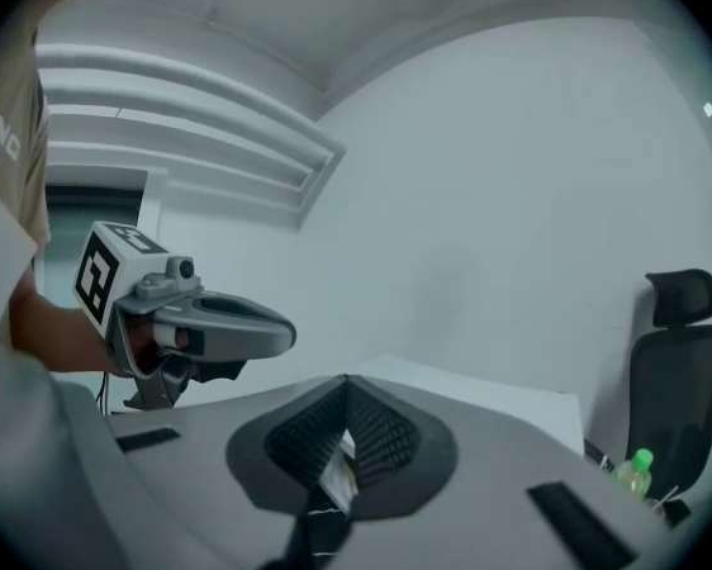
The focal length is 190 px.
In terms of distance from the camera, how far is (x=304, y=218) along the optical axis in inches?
53.14

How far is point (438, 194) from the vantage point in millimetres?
726

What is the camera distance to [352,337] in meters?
1.052

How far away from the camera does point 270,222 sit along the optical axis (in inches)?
48.09

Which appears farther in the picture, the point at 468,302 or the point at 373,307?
the point at 373,307

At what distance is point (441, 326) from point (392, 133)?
99.7 cm

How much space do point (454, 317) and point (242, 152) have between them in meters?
1.520

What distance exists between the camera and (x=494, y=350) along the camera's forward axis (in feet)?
1.982

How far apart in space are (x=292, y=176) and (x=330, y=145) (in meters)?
0.463

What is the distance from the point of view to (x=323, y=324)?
1214mm

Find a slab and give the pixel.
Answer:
(488, 393)

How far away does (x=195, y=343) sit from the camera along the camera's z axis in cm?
11.1

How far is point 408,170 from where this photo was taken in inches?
31.82

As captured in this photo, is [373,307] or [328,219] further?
[328,219]

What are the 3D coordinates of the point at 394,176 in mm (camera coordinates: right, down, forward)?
(195, -536, 857)

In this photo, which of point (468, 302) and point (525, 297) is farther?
point (468, 302)

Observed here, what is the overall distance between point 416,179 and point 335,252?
60.8 centimetres

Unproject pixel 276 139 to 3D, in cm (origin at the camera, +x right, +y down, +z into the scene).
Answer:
(-47.3, -87.6, 92.2)
